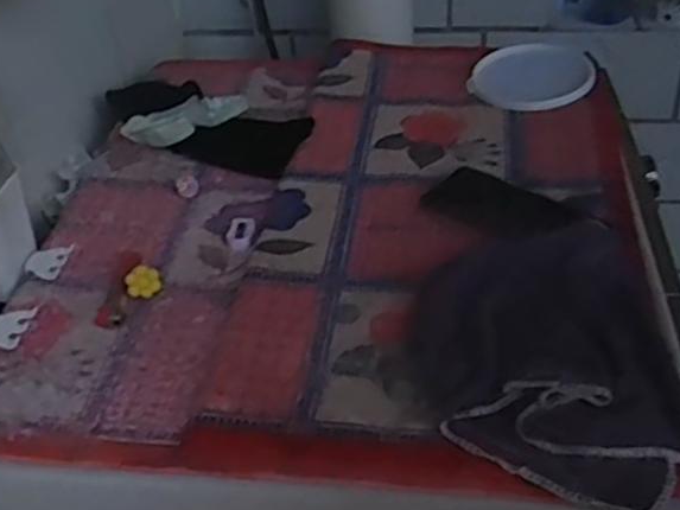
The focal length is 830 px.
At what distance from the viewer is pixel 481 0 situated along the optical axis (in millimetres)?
1172

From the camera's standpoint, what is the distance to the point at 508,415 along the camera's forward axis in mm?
526

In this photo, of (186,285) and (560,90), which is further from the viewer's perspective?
(560,90)

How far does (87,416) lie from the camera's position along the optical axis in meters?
0.582

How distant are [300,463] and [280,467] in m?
0.013

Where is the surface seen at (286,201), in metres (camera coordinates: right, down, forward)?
(-0.050, -0.050, 0.767)

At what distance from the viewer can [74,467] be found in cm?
54.4

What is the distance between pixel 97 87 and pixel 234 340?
499 mm

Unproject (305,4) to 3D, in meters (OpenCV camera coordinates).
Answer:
(-0.049, -0.361, 1.181)

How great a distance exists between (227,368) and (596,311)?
26.8 centimetres

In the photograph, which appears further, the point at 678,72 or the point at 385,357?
the point at 678,72

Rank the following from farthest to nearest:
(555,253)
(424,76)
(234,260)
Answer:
1. (424,76)
2. (234,260)
3. (555,253)

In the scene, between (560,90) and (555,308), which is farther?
(560,90)

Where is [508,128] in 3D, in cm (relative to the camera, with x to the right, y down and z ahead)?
(17.3, -13.0, 84.7)

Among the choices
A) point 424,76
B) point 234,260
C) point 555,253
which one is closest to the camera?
point 555,253

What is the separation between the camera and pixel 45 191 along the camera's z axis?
0.849 m

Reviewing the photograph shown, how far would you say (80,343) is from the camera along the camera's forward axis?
0.640 m

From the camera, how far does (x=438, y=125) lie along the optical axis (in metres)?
0.865

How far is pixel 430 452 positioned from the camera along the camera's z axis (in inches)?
20.77

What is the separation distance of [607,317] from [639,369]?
0.060 m

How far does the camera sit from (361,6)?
3.787ft

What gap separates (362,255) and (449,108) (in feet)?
0.904

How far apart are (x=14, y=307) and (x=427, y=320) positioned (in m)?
0.341
